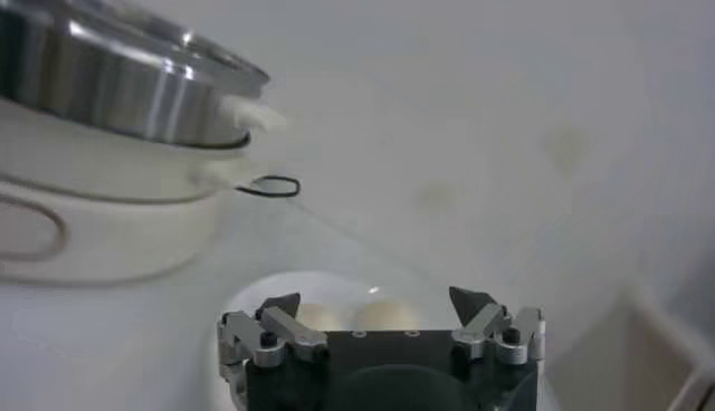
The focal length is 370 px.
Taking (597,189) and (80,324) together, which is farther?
(597,189)

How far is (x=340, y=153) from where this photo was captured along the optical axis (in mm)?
681

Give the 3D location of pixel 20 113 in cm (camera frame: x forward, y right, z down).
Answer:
(24.1, -22.4, -6.5)

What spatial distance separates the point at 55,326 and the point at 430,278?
54.8cm

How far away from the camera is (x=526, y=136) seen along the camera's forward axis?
23.84 inches

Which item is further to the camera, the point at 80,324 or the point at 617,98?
the point at 617,98

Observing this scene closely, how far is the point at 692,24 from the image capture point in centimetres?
53.0

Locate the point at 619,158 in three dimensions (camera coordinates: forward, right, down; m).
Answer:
(0.580, 0.412, -0.087)

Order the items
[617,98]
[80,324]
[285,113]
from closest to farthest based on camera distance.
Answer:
[80,324] < [617,98] < [285,113]

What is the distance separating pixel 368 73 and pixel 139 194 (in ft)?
1.491

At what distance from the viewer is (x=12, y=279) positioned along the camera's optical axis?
0.282 m

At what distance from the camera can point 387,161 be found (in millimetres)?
664

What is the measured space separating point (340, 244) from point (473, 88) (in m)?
0.354

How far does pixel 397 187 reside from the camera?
0.668m

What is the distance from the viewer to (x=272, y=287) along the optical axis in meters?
0.420

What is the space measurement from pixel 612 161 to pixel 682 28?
0.205 metres

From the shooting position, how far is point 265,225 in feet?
1.917

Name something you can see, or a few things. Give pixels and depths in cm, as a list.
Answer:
- steamer [123,145]: 27.8 cm
